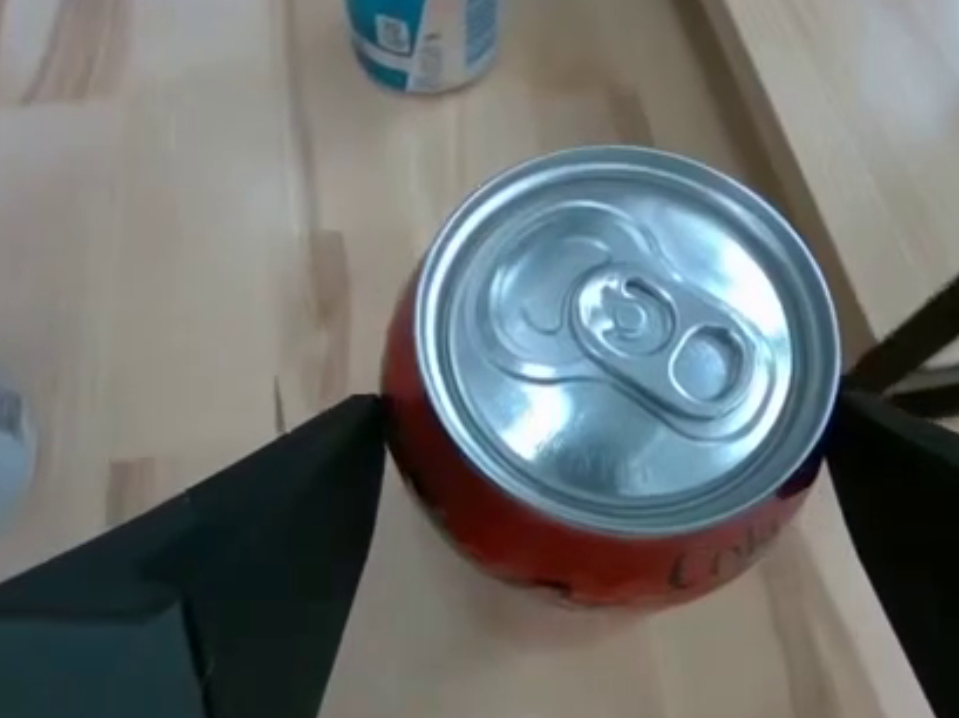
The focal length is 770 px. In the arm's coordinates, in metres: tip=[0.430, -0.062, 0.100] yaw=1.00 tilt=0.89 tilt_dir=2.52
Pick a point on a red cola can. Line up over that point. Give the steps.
Red cola can: pixel (615, 367)
Spot straight below the gripper: (624, 431)
Offset right in the picture: about -0.004 m
Offset up in the picture: about 0.001 m
Picture right, in the arm's axes = (cos(yaw), sin(yaw)) = (cos(1.00), sin(1.00)) = (0.540, 0.841)
Picture up, in the arm's axes = (-sin(yaw), cos(yaw)) = (-0.841, 0.540)
Move = offset right * picture right + offset up * picture up = -0.004 * (0.540, 0.841) + 0.001 * (-0.841, 0.540) = (-0.003, -0.003) m
Target = tip + move = (0.430, -0.062) + (-0.003, -0.003) = (0.427, -0.065) m
Distance to move = sqrt((-0.003)^2 + (-0.003)^2) = 0.004 m
Lined up already (within 0.02 m)? 0.004 < 0.02, so yes
